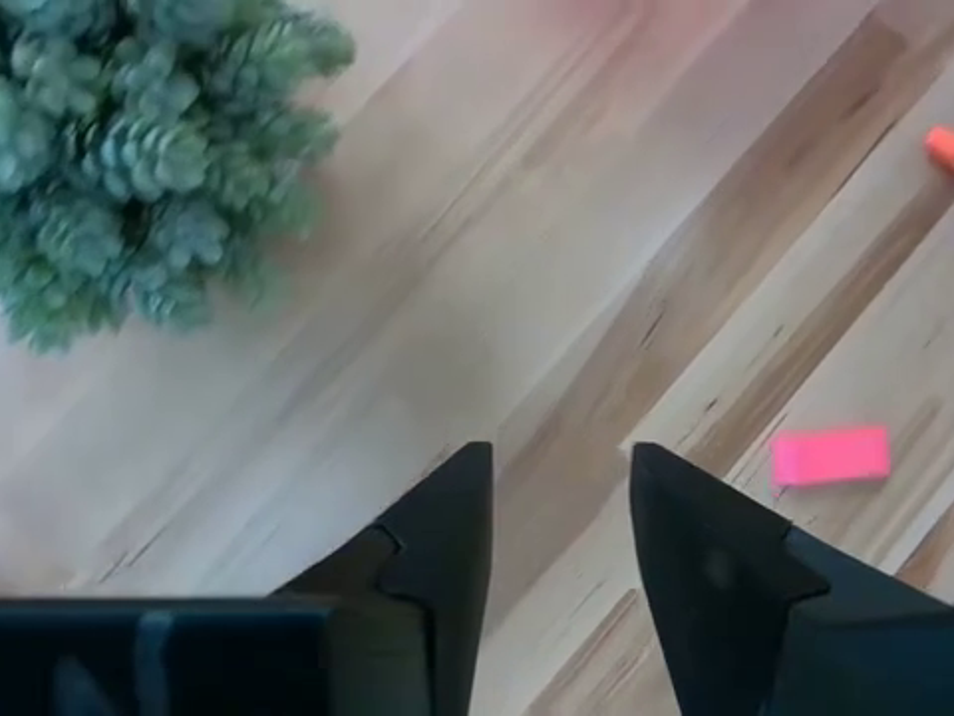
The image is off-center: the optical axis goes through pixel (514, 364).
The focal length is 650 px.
Input: What is the position of the red eraser in cm, measured from the camera along the axes x right, y up, z backward?
Output: (13.8, -4.1, -28.4)
